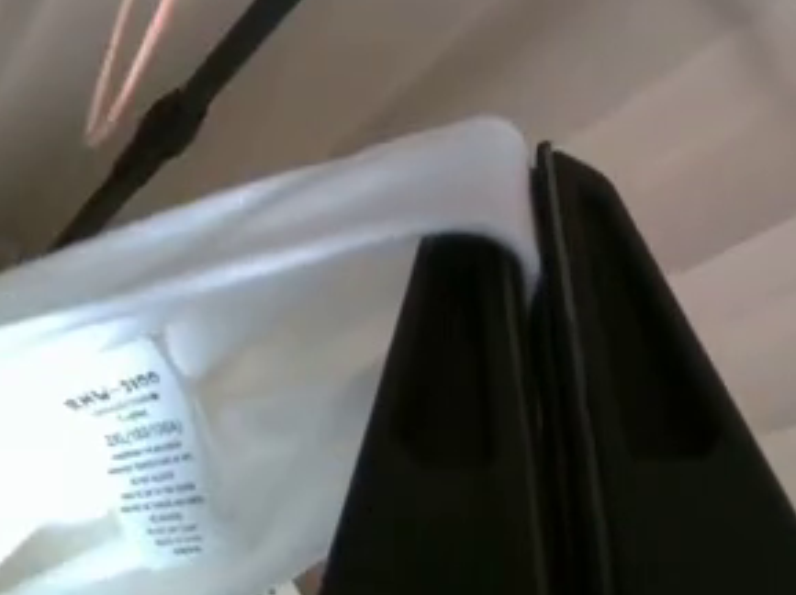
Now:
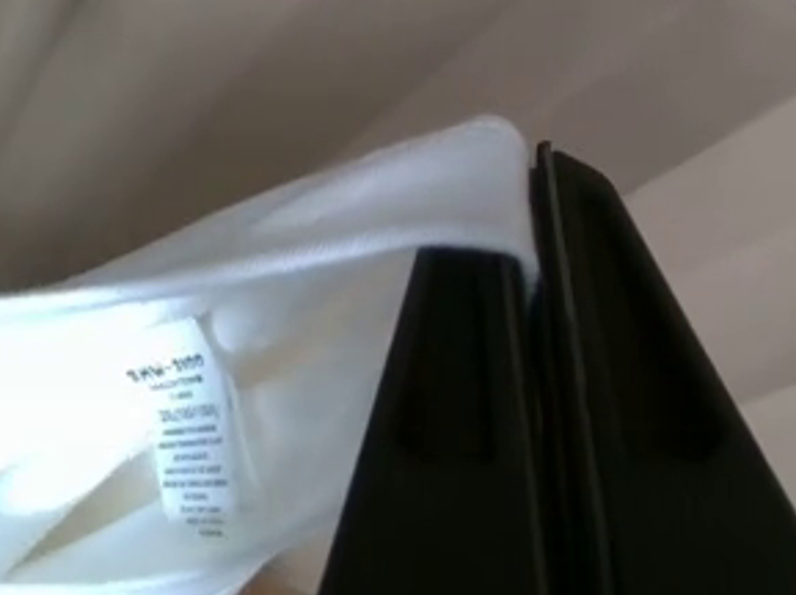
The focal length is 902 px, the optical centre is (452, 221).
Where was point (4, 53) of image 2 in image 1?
[119, 115]
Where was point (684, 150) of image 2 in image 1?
[764, 223]
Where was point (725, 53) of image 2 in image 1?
out of view
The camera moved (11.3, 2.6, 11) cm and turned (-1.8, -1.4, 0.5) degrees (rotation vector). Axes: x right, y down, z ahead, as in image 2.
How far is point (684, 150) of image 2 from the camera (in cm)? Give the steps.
Match in image 1: (764, 223)
Lens distortion: small
Without the rotation = (764, 223) rotated by (1.8, 1.4, -0.5) degrees = (789, 192)
Disparity in x = 789 − 684 = 105 px
Pixels from centre = 789 − 452 = 337 px
Depth = (focal length × move right − pixels from centre × move ahead) ÷ disparity = (902 × 11.3 − 337 × 11) ÷ 105 = (10192.6 − 3707) ÷ 105 = 6485.6 ÷ 105 = 61.8 cm
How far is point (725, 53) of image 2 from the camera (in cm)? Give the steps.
Match in image 1: out of view, so can't triangulate
Depth by eye ≈ 55.9 cm
